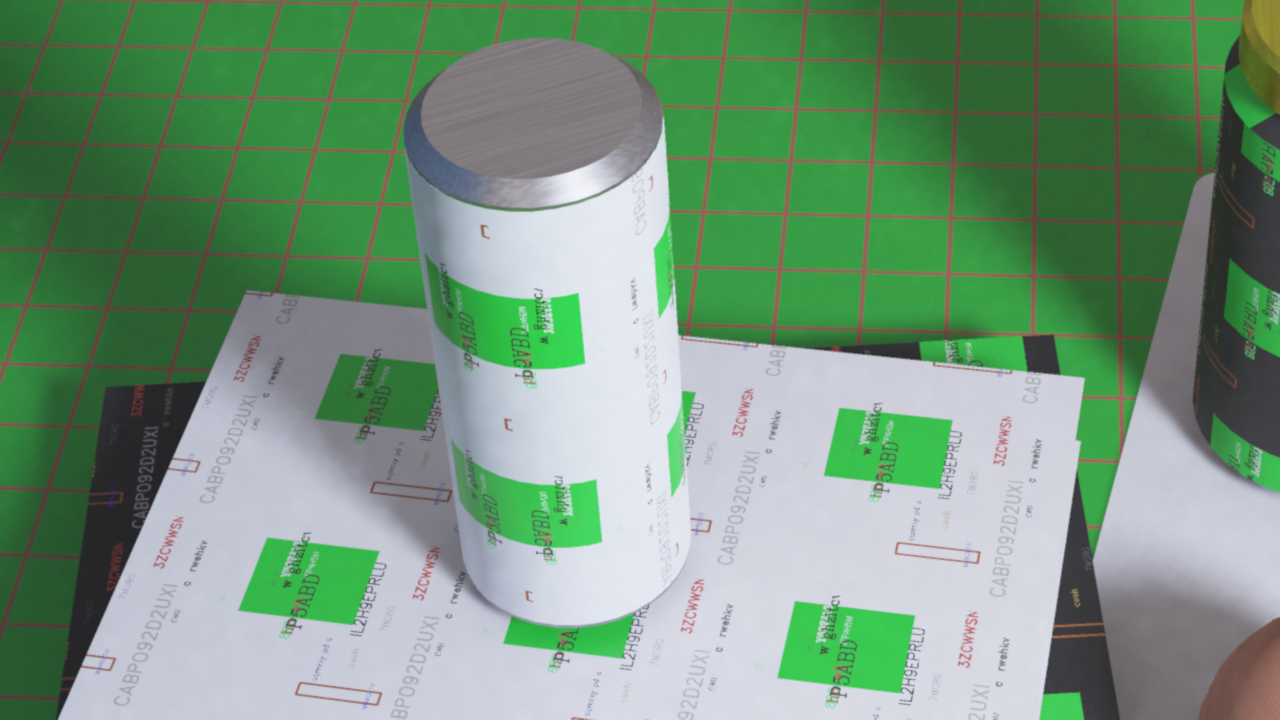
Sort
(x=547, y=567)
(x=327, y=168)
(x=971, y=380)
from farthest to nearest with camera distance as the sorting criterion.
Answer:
1. (x=327, y=168)
2. (x=971, y=380)
3. (x=547, y=567)

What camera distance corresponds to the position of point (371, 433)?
2.446ft

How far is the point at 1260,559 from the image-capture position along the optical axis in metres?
0.759

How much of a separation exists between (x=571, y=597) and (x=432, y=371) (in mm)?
98

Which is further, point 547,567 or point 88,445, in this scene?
point 88,445

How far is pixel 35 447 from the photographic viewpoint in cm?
81.2

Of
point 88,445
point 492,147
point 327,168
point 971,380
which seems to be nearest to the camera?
point 492,147

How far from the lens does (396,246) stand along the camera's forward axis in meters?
0.862

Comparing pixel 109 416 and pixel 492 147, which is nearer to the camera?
pixel 492 147

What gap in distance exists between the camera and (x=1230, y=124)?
2.342 feet

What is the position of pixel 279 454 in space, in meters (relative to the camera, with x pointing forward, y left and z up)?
(0.742, 0.087, -0.023)

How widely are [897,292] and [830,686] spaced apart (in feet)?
0.601

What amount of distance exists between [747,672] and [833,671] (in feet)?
0.063

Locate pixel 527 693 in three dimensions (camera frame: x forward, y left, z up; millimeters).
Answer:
(684, 25, -74)

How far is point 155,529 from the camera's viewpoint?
2.384 ft

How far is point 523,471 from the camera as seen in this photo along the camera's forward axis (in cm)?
65.8

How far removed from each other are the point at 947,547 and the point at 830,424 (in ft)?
0.159

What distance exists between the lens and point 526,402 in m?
0.642

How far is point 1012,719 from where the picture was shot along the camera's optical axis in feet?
2.201

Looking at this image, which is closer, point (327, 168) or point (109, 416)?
point (109, 416)

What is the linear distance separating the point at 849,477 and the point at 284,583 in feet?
0.444

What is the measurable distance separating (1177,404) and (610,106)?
240 mm

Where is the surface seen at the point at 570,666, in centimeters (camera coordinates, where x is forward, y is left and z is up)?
(68.9, 1.6, -6.9)
